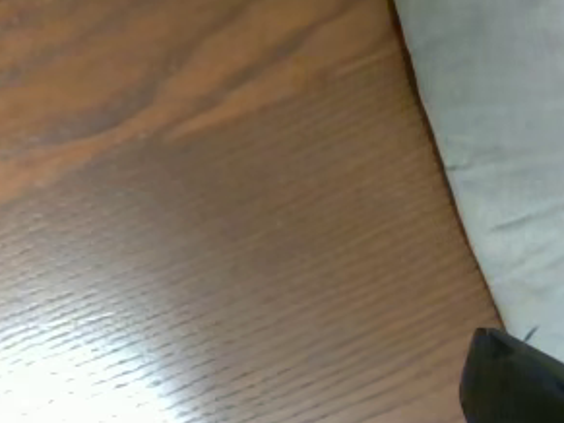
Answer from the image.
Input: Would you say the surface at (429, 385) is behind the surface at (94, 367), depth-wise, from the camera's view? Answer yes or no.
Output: Yes
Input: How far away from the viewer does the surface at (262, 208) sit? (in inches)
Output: 10.7
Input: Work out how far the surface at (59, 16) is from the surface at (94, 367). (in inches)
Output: 5.9
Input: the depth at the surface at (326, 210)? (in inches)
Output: 11.0
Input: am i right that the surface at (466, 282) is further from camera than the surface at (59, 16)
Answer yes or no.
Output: Yes
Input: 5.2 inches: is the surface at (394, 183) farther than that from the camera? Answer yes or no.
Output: Yes
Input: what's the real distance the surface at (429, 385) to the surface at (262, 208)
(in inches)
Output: 4.4
